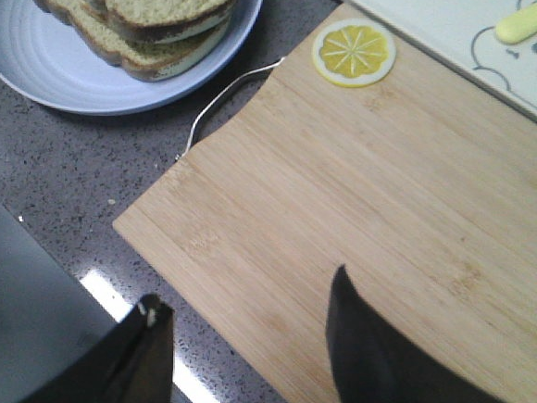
Question: Hit the plate located at (35, 53) sideways toward the nearest side edge of the frame. Which way is that, left or right?
Answer: left

Question: If the robot kept only the right half of the image, would the part of the cutting board located at (400, 180) still be visible?
Answer: yes

